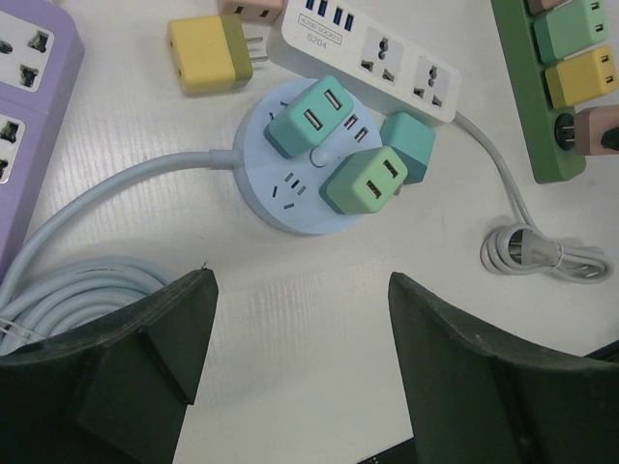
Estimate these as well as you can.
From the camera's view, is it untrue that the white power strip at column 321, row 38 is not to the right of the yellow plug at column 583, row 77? no
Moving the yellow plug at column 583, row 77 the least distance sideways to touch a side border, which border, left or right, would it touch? right
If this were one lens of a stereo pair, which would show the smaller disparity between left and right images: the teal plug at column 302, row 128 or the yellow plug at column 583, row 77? the yellow plug
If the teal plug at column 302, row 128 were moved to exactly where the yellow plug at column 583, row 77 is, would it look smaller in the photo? yes
